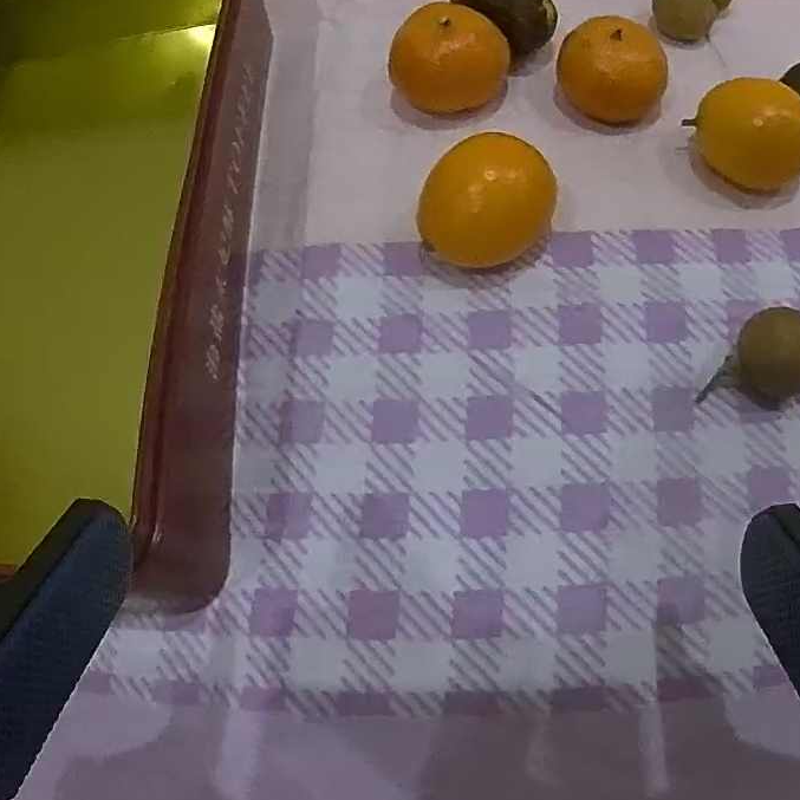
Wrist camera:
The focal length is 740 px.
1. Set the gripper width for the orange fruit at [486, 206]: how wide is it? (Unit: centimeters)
3.7 centimeters
